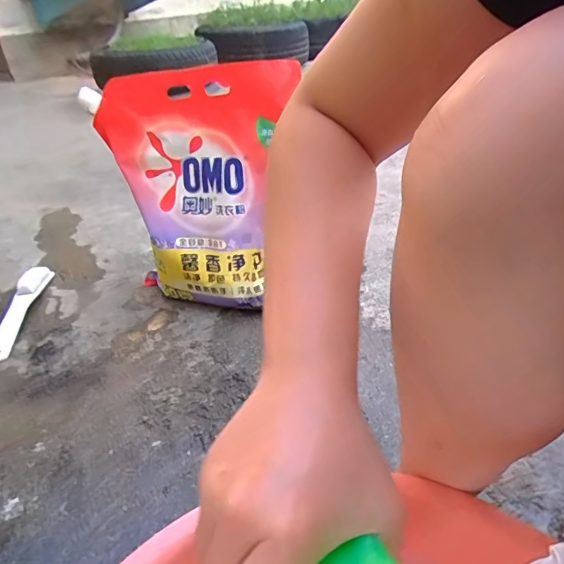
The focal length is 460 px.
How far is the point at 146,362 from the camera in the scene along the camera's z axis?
69.9cm

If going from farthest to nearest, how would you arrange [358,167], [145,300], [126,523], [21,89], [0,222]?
[21,89], [0,222], [145,300], [126,523], [358,167]

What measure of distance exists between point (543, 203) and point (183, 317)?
662 mm

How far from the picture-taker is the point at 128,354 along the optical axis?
71.4cm

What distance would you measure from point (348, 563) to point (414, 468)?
23.8 cm

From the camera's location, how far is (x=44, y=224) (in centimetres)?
105.5

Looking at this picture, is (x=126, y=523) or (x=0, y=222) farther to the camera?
(x=0, y=222)

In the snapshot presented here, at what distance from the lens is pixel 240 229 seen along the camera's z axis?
698 mm

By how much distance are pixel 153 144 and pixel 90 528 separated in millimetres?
509

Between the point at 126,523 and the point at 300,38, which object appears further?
the point at 300,38

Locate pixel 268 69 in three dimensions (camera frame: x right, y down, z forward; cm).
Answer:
(-1.7, -27.3, 58.8)

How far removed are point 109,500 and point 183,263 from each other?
35.0 cm

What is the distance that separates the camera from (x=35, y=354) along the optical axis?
0.719 m

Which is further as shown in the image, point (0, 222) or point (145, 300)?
point (0, 222)

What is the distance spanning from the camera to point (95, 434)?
23.62 inches

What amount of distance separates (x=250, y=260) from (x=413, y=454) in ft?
1.329

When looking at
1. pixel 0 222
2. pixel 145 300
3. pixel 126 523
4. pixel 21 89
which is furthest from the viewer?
pixel 21 89

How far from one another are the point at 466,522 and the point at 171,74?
23.83 inches

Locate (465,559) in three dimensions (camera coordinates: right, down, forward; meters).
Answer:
(0.145, 0.218, 0.361)

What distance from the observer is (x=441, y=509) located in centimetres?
38.3

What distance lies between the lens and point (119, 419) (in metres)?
0.618

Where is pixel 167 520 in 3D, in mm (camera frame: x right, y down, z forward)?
(-130, 269, 518)

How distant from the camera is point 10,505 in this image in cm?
52.2
